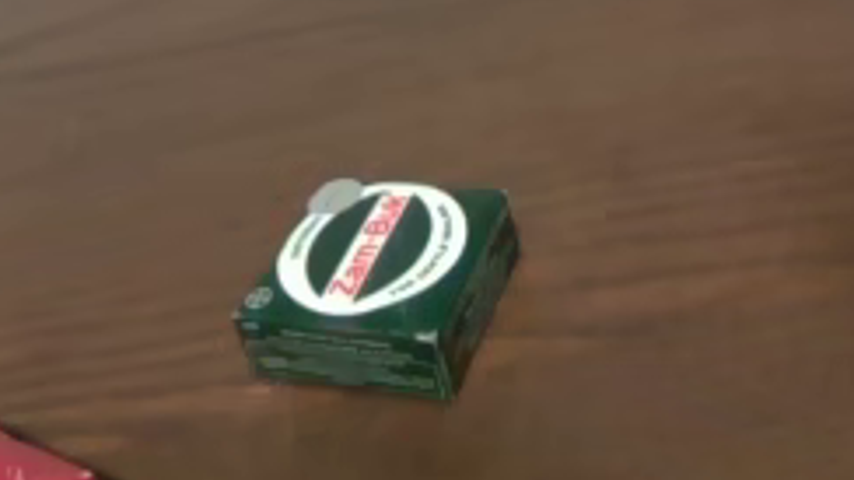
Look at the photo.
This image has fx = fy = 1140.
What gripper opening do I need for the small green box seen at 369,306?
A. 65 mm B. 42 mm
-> A
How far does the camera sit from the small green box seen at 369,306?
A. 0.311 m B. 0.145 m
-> A
